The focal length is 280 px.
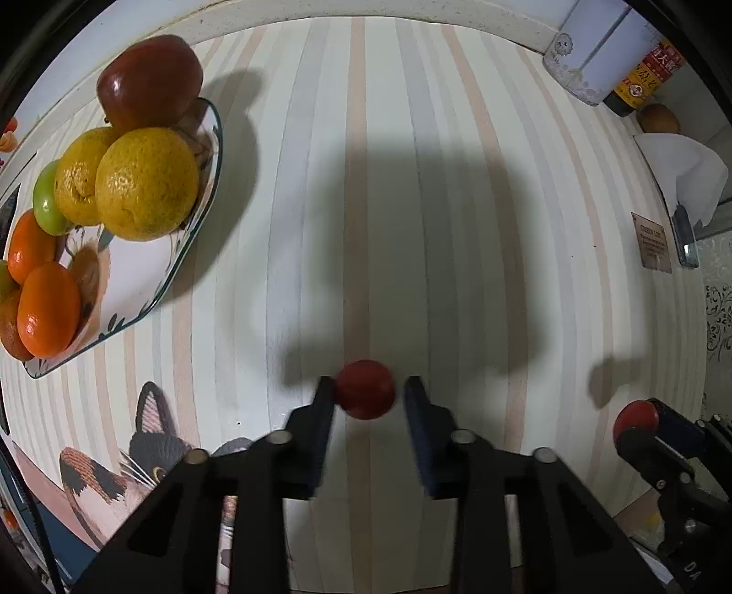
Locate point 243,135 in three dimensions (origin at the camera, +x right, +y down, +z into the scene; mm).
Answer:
(-79, -112, 141)

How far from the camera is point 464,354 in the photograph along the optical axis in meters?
0.141

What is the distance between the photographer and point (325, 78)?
14.8cm

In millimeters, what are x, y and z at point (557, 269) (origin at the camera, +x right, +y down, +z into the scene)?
(122, -26, 149)

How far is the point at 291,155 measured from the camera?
142 millimetres

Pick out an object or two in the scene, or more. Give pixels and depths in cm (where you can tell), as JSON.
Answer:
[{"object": "red apple", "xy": [149, 82]}, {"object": "small red fruit", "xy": [364, 389], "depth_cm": 11.6}, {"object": "striped bench", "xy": [411, 182], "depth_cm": 14.6}, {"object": "plate", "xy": [137, 292], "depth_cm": 12.0}]

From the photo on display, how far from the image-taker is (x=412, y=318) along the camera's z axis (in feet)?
0.462

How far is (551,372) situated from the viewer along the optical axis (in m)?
0.144

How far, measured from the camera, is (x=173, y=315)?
0.435 ft

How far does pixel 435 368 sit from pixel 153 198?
6.25 inches

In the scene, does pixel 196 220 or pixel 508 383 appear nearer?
pixel 196 220

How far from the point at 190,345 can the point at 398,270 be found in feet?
0.395

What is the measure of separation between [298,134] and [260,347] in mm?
128

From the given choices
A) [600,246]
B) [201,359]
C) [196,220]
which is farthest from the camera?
[600,246]

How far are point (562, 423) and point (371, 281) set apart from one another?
6.12 inches

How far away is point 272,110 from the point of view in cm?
14.4

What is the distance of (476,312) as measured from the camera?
0.143 meters
